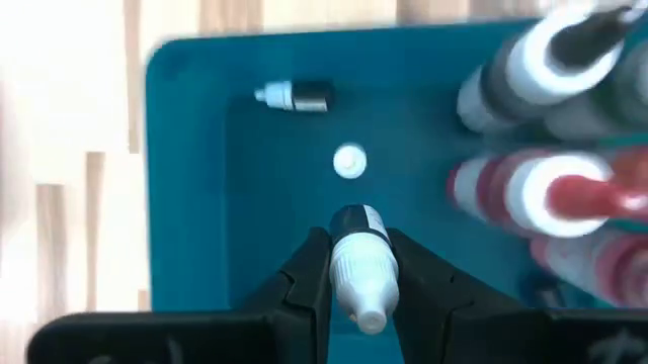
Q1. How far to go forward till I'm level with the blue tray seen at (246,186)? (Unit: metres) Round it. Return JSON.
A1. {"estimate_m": 0.11}

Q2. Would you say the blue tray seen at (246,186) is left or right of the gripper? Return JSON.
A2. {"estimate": "left"}

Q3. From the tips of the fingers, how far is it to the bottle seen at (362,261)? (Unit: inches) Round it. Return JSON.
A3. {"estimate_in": 1}

